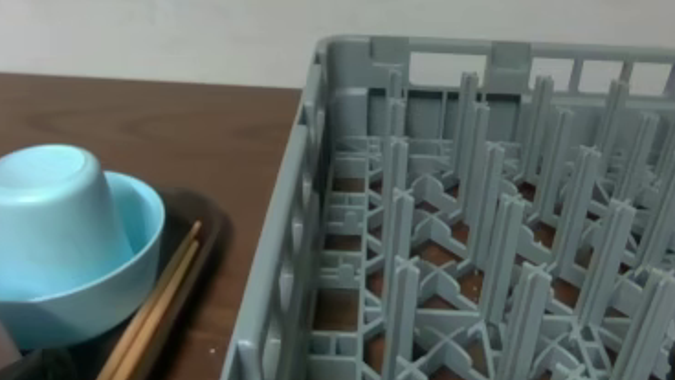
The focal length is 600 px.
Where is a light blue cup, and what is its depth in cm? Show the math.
Position in the image: (57, 245)
Opposite edges: (23, 149), (70, 288)
Apparent size = √((70 − 23)² + (288 − 149)²) = 147 px
Physical size ≈ 7.5 cm
Distance = focal length × physical size ÷ apparent size = 600 × 7.5 ÷ 147 = 30.6 cm
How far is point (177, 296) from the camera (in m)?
0.326
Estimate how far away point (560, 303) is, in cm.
33.4
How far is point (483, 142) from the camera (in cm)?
39.9
